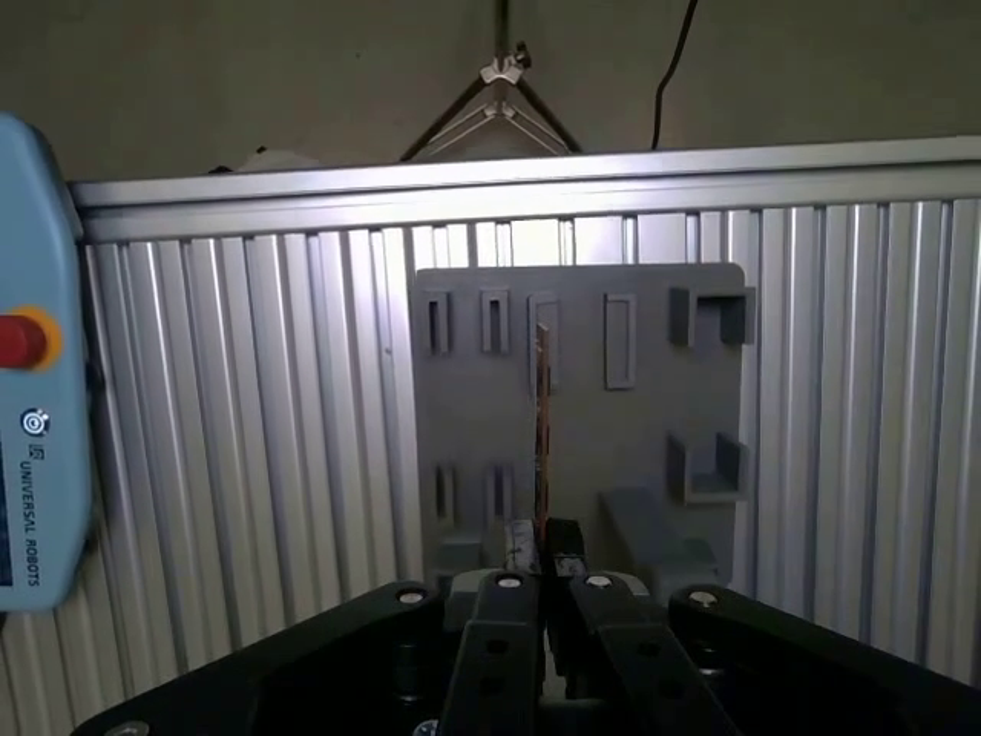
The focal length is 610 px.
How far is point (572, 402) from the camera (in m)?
0.383
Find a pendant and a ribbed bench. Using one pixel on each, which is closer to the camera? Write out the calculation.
Pendant: at (40, 506), depth: about 36.0 cm
Ribbed bench: at (244, 462), depth: about 39.9 cm
Depths: 36.0 < 39.9
Answer: pendant
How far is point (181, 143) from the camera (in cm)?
113.2
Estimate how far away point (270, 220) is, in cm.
37.5
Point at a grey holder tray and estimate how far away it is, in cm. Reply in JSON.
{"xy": [646, 445], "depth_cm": 38.8}
